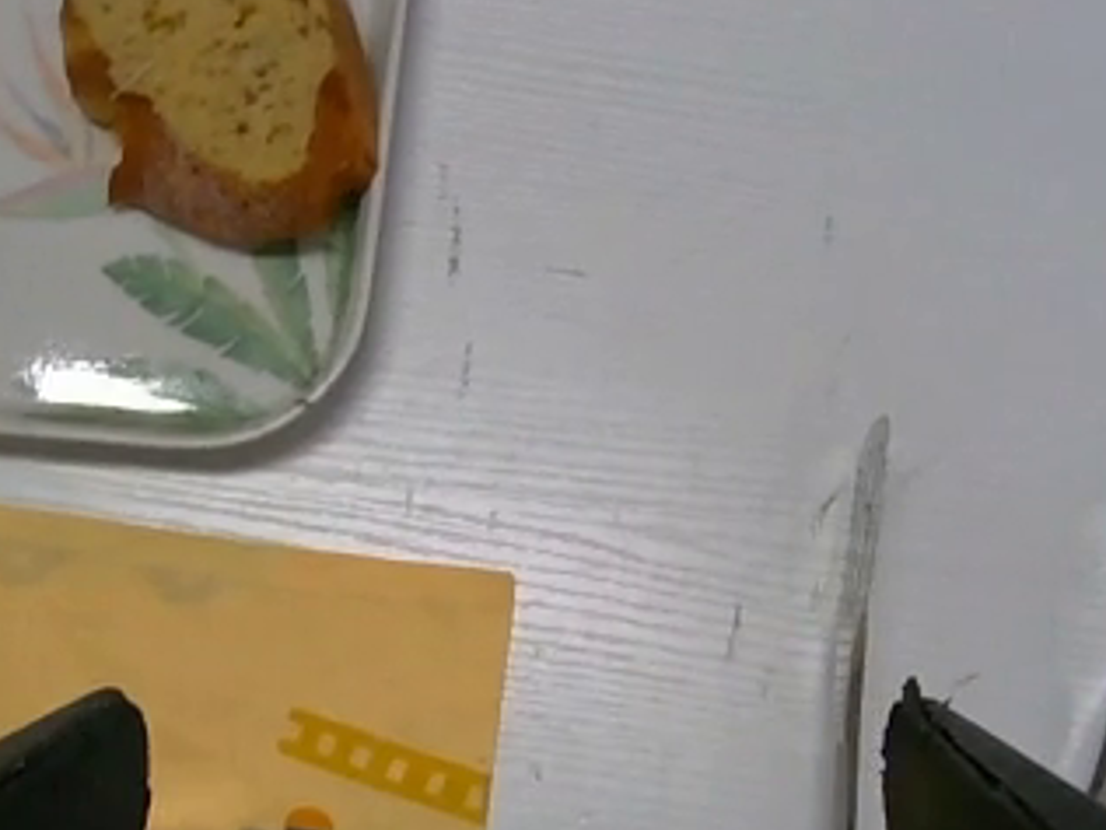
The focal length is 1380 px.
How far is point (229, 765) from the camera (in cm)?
36.3
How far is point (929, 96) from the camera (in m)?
0.40
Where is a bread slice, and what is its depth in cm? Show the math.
Pixel: (215, 54)
Endpoints: (83, 103), (346, 7)
Size in the image = sqrt((346 - 83)^2 + (103 - 7)^2) = 280 px
Real size: about 7.8 cm
Distance from the camera = focal length * real size / size in the image = 1380 * 7.8 / 280 = 38.4 cm
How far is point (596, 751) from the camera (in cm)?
36.7
